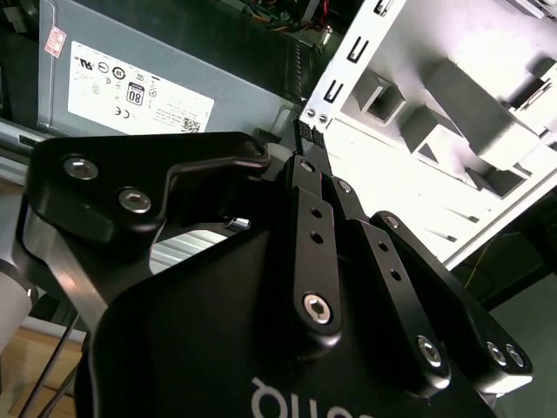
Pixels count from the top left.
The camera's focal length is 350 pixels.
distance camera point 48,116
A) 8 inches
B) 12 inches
A) 8 inches
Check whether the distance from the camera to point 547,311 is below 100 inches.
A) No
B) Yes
B) Yes
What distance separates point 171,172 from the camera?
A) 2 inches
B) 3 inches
B) 3 inches
